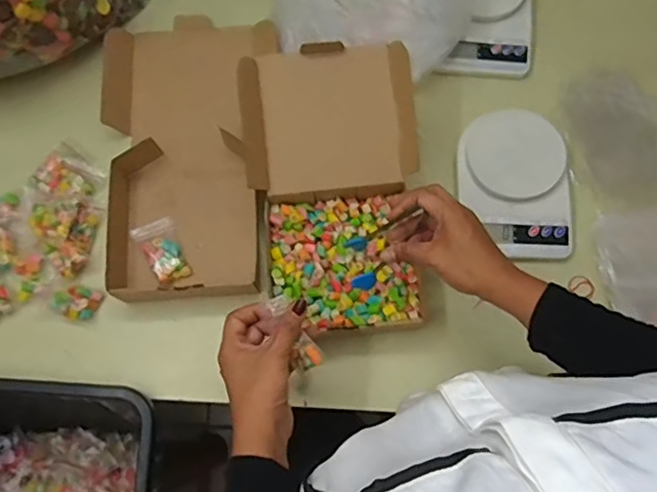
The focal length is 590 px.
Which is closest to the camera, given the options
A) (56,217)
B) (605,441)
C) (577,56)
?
(605,441)

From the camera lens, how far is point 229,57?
2.477 ft

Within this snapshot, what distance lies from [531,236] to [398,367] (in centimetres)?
21.3

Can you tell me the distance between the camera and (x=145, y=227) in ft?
2.254

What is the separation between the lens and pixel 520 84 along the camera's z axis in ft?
2.431

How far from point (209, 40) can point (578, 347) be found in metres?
0.573

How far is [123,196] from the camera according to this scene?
686 millimetres

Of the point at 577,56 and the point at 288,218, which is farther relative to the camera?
the point at 577,56

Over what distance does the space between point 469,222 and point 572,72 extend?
308mm

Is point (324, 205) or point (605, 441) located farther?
point (324, 205)

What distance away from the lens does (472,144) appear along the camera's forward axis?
2.229ft

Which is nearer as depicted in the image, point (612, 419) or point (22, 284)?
point (612, 419)

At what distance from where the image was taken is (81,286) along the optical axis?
0.670m

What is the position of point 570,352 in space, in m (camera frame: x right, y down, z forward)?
(0.206, 0.091, 0.502)

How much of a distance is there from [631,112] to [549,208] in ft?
0.552

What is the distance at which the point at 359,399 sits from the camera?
0.635m

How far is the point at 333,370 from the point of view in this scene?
651 mm

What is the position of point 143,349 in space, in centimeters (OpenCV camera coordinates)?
(-20.6, 11.5, 65.3)

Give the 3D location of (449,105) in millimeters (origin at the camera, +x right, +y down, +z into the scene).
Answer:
(155, -180, 751)

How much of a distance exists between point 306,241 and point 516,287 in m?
0.242

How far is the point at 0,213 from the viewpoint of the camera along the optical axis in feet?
2.255

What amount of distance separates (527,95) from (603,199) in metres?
0.163

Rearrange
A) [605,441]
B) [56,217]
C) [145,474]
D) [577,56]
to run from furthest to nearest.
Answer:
[577,56], [56,217], [145,474], [605,441]
